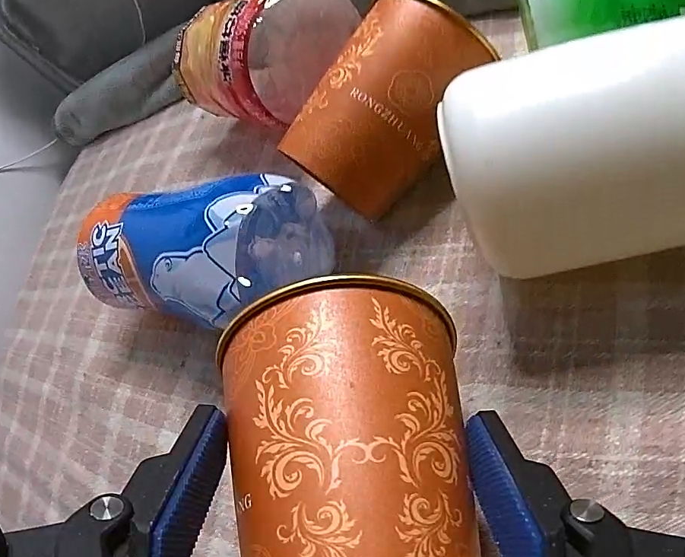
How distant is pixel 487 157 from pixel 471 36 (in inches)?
2.88

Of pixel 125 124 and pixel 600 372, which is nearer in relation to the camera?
pixel 600 372

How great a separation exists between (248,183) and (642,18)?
0.160m

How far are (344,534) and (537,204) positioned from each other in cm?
9.2

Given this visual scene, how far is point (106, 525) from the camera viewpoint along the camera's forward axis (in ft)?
0.216

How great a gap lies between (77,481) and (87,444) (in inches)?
0.95

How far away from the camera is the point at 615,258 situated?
12.4 cm

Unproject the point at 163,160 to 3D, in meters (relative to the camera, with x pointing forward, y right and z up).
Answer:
(0.328, -0.135, 0.090)

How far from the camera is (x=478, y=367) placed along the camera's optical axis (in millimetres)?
155

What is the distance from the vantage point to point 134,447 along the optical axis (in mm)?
214

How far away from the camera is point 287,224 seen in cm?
17.2

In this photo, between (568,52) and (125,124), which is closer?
(568,52)

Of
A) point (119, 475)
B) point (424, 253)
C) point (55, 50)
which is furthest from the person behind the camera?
point (55, 50)

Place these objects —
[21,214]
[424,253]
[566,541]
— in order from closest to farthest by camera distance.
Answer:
[566,541] < [424,253] < [21,214]

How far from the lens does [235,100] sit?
8.67 inches

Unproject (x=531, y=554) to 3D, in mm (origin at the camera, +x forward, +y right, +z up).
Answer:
(67, 33, -48)

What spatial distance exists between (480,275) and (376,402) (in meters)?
0.093

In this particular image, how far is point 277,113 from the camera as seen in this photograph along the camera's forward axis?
0.714ft

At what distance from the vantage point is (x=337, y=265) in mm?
206

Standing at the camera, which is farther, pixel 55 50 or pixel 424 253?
pixel 55 50

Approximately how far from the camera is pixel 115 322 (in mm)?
267

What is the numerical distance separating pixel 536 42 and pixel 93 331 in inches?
11.46

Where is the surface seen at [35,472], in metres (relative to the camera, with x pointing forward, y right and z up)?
(0.248, -0.209, -0.129)
